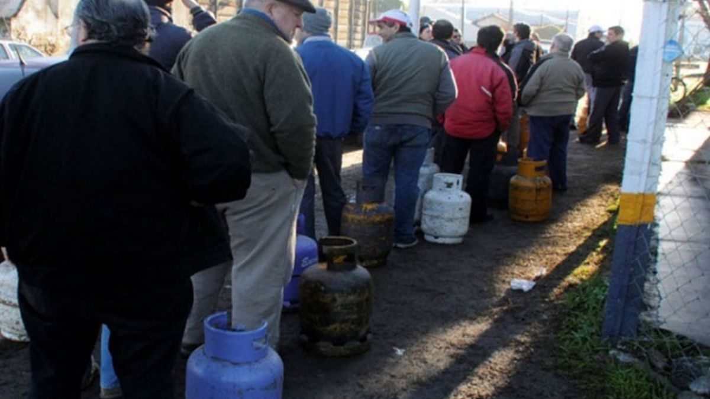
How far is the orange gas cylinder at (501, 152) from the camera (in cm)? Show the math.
Opposite edges: (500, 139), (498, 162)
Physical size: about 27.1 cm
Size in pixels = sqrt((500 - 498)^2 + (162 - 139)^2) = 23 px
Focal length: about 760 px
Depth = focal length * physical size / size in pixels = 760 * 27.1 / 23 = 895.5 cm
